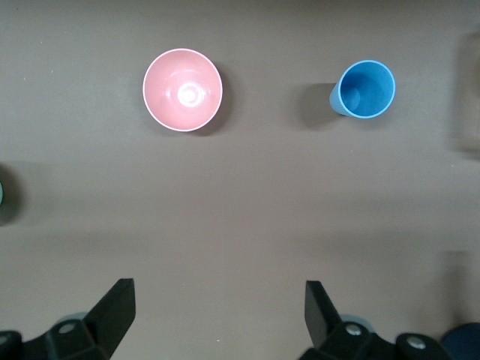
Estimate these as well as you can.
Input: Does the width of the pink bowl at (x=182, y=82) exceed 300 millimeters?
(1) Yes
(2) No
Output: (2) No
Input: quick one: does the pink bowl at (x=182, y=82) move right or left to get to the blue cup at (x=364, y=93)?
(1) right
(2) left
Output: (1) right
